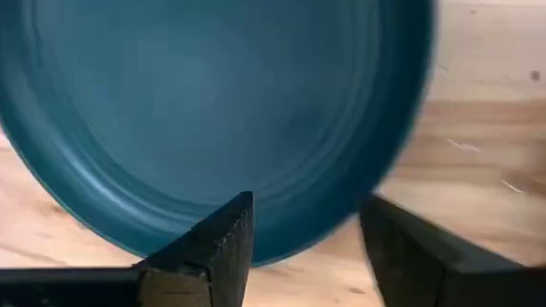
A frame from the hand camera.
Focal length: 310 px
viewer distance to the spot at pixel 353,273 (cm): 15.6
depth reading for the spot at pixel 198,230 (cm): 7.4
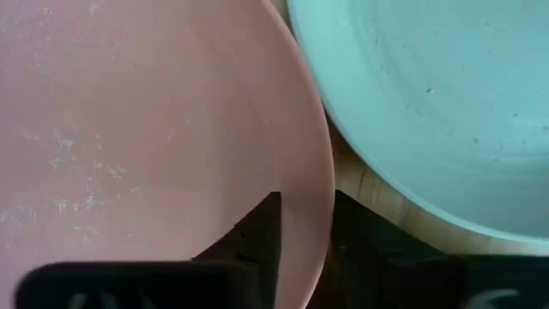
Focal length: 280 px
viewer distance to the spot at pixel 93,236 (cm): 12.3
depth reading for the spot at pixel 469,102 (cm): 11.1
